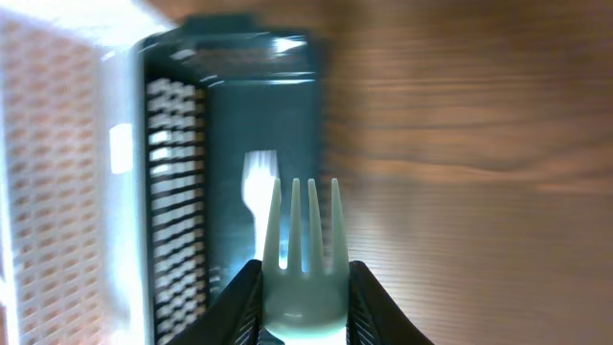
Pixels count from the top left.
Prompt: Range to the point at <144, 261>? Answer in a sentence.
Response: From the viewpoint of this photo, the point at <144, 261> is 22.0 cm away.

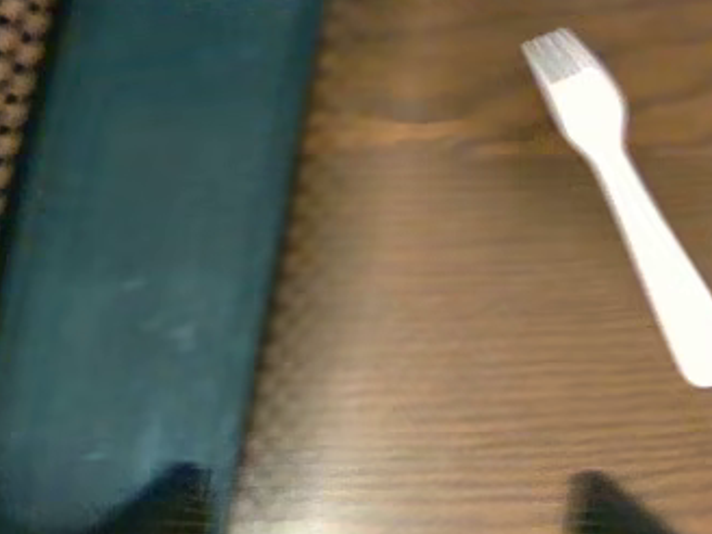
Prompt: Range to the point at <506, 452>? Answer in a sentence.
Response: From the viewpoint of this photo, the point at <506, 452> is 28.2 cm away.

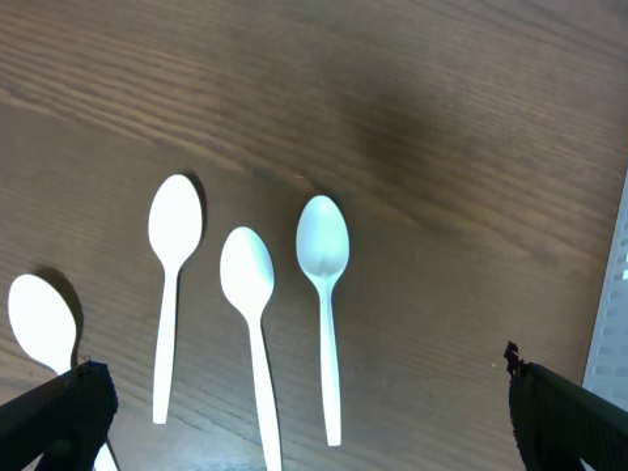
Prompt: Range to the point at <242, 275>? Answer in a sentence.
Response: From the viewpoint of this photo, the point at <242, 275> is 29.8 cm away.

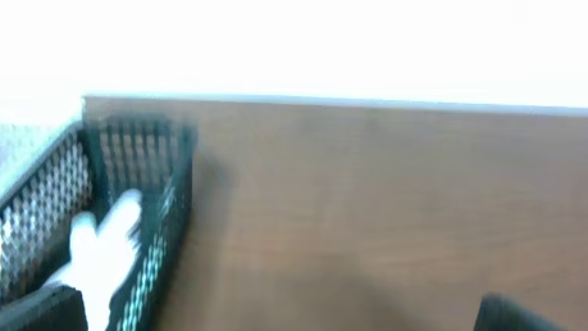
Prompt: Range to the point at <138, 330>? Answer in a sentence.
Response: From the viewpoint of this photo, the point at <138, 330> is 29.1 cm away.

